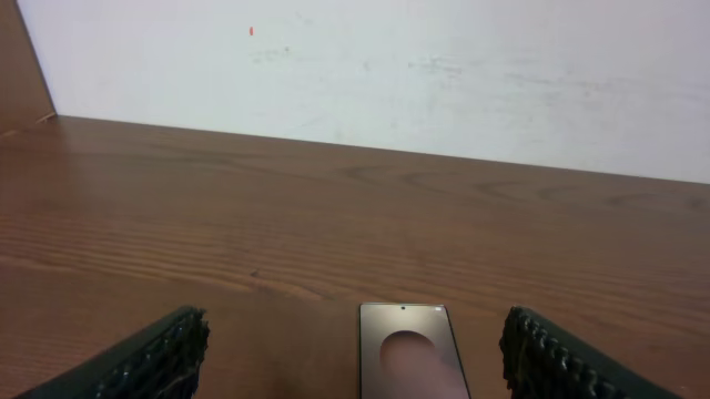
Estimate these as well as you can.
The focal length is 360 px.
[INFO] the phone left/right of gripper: Right.
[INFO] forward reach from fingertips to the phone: 12.0 centimetres.
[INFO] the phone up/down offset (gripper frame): 15.8 centimetres down.
